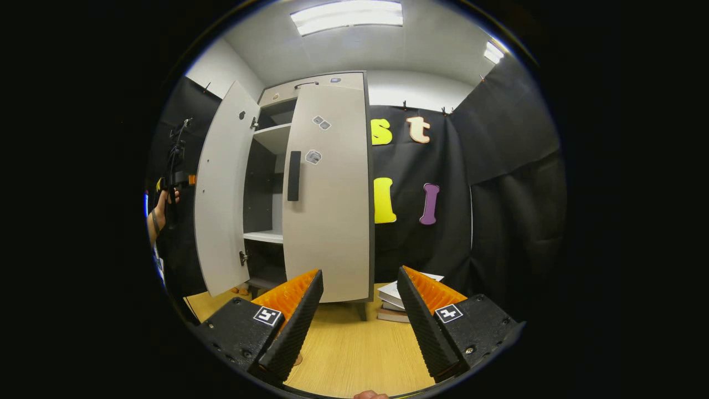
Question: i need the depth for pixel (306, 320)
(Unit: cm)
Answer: 8.7 centimeters, roughly.

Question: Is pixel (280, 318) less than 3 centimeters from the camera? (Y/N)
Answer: N

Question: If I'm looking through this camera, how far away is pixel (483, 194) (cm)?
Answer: About 82.1 centimeters from the camera.

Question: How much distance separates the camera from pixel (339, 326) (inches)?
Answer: Close to 16.5 inches.

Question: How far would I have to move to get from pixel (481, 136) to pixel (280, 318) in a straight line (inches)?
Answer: 48.5 inches

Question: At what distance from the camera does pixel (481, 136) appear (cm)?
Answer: It's about 69.6 centimeters away.

